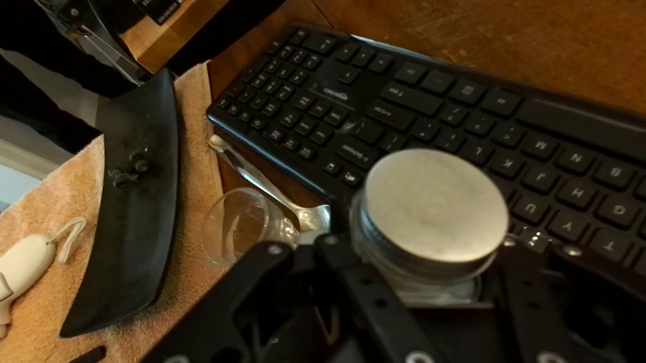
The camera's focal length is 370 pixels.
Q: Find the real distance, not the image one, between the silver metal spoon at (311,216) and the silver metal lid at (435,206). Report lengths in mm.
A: 160
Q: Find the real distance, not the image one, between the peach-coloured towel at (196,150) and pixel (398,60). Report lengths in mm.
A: 211
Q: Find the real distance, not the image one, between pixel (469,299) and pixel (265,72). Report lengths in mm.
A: 297
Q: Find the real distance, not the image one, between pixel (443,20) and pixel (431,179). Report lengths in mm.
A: 240
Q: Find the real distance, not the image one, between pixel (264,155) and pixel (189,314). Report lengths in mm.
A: 225
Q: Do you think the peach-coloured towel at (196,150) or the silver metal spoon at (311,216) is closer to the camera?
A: silver metal spoon
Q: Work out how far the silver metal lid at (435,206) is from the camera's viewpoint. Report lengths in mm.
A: 115
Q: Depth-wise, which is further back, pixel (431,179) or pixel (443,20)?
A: pixel (443,20)
